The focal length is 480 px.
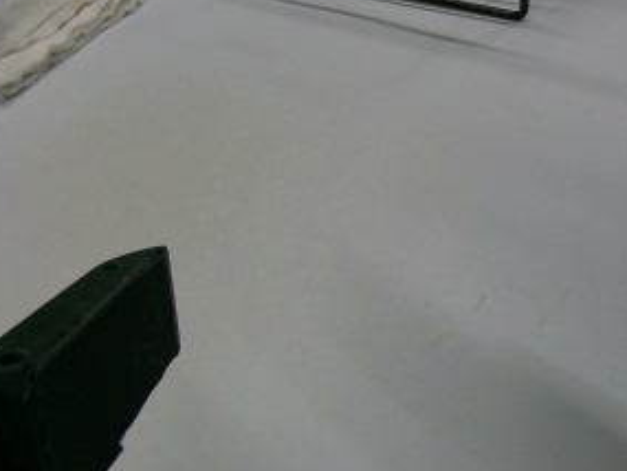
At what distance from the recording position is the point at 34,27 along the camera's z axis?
418 mm

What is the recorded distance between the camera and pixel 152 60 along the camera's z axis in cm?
32.1

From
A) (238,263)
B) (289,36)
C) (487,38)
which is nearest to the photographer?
(238,263)

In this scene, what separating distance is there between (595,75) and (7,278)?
0.27m

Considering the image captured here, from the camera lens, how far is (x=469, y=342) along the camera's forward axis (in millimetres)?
137

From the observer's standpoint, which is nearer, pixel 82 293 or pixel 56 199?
pixel 82 293

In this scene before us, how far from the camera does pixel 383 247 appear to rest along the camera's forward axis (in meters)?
0.17

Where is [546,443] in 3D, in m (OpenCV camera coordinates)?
(0.059, 0.052, 0.115)

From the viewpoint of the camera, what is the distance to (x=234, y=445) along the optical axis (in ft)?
0.47

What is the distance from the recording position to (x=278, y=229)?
19.1 cm

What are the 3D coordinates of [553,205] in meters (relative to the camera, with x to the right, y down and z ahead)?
(0.082, -0.010, 0.157)

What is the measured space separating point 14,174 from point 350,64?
0.643ft

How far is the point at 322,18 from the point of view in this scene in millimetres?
289

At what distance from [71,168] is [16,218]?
0.120 feet

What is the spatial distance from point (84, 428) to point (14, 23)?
1.542ft

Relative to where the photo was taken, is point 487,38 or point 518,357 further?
point 487,38

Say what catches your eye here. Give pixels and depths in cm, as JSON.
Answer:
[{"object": "cloth", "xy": [23, 25], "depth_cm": 42.6}]

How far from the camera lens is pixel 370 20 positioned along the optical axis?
271 mm
